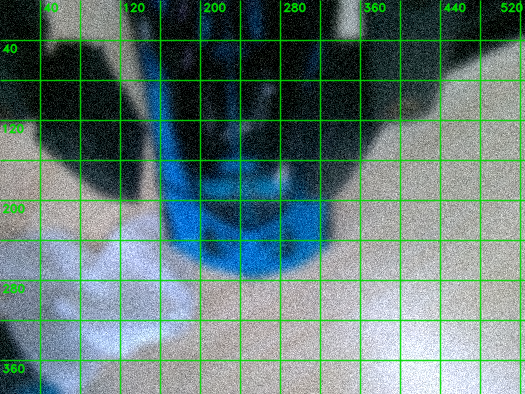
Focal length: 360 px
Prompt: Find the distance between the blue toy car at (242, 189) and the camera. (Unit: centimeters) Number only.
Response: 12

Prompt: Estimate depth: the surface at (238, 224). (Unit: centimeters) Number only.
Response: 13

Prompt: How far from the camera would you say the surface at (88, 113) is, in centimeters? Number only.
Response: 7

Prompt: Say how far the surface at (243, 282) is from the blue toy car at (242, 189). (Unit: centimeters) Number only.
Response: 8

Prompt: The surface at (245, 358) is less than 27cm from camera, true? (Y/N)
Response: Y

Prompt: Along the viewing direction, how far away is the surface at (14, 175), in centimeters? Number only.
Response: 16

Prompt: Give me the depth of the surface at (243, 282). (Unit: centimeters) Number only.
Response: 18

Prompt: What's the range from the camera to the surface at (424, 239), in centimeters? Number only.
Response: 16

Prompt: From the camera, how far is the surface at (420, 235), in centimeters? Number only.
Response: 16

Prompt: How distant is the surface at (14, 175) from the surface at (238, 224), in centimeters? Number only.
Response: 11

